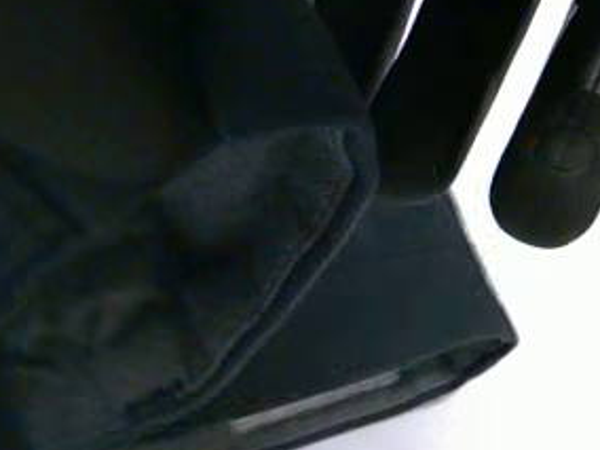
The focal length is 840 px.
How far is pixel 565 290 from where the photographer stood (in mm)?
393

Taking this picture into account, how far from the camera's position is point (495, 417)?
0.318 metres

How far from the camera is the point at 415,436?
0.955ft

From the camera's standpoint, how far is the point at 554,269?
1.312ft

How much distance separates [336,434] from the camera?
27.2 cm
